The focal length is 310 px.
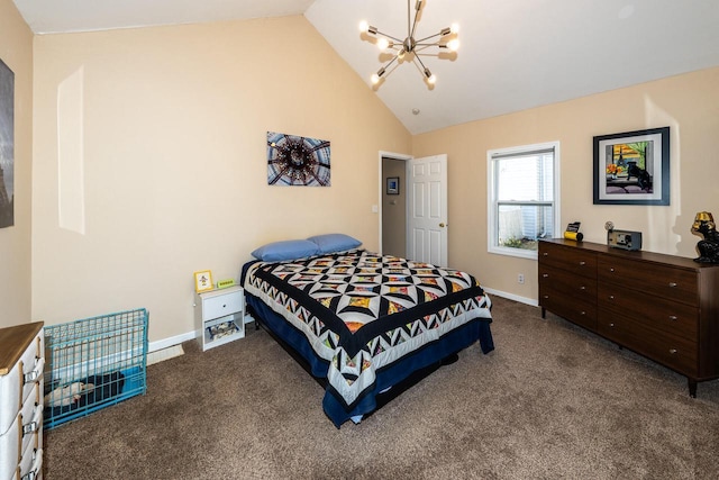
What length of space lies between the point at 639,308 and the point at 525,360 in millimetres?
934

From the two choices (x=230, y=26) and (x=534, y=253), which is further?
(x=534, y=253)

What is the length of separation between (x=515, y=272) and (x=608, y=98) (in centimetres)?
210

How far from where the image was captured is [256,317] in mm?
3000

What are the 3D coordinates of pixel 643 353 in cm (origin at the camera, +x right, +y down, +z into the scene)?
(216, 87, 234)

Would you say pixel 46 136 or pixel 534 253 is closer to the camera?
pixel 46 136

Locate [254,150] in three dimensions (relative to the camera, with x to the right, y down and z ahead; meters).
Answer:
(-1.13, -0.97, 3.30)

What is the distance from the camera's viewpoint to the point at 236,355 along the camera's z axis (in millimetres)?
2664

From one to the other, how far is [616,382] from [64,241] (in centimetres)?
424

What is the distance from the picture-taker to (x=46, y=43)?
221cm

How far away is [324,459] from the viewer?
1607 millimetres

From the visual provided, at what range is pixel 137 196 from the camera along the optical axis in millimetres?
2629

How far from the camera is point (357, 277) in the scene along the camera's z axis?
255 cm

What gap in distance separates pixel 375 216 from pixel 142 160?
2.90 metres

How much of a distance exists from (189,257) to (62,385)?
124 cm

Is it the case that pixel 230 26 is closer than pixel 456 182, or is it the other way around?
pixel 230 26

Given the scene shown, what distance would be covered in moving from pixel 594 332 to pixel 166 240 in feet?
13.0

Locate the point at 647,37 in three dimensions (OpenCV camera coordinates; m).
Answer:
(2.36, -1.65, 2.51)

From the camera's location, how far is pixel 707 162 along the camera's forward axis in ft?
8.29

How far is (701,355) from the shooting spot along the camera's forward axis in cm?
201

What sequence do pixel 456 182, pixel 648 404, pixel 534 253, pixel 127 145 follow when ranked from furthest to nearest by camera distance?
1. pixel 456 182
2. pixel 534 253
3. pixel 127 145
4. pixel 648 404

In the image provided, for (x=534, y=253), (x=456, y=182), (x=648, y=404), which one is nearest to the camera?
(x=648, y=404)

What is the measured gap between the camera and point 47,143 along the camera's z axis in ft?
7.34
